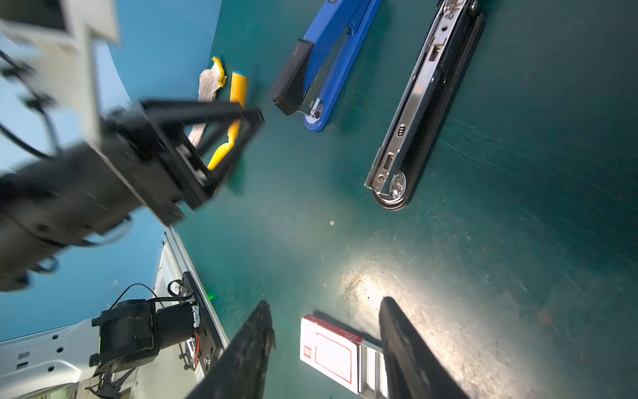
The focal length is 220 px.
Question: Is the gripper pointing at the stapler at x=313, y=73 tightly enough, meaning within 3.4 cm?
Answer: no

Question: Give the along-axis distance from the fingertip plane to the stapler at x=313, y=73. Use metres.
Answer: roughly 0.167 m

